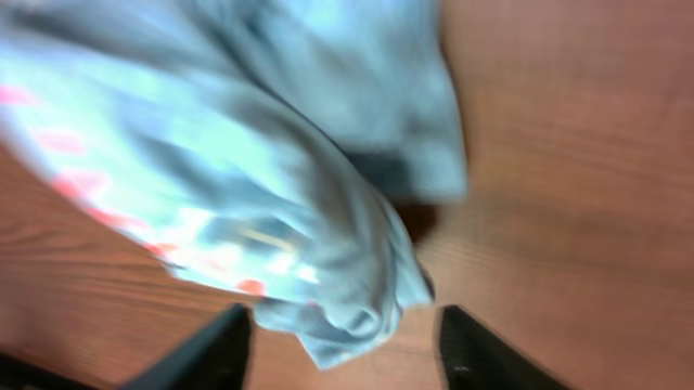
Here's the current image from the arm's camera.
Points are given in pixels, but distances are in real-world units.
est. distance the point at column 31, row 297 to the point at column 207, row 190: 33.8 centimeters
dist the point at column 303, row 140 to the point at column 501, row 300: 15.4 centimeters
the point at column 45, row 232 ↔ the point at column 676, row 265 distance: 43.3 centimeters
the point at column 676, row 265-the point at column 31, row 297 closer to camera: the point at column 676, row 265
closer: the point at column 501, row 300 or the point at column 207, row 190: the point at column 207, row 190
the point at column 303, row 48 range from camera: 15.0 centimeters
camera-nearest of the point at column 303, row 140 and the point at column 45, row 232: the point at column 303, row 140
